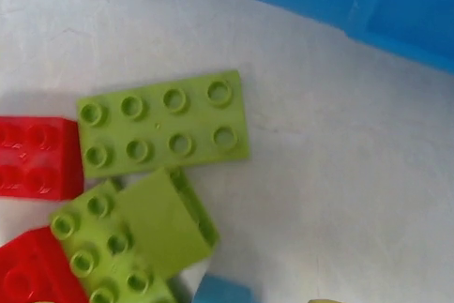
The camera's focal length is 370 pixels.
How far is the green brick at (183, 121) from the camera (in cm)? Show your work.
Actual span ≈ 6.3 cm
Opposite edges: (80, 135), (244, 113)
Span in pixels = √((244 - 80)² + (135 - 113)²) = 165 px
Distance from the camera = focal length × actual span / span in pixels = 370 × 6.3 / 165 = 14.1 cm
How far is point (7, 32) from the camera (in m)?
0.160
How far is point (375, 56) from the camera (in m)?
0.130
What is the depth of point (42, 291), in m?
0.137
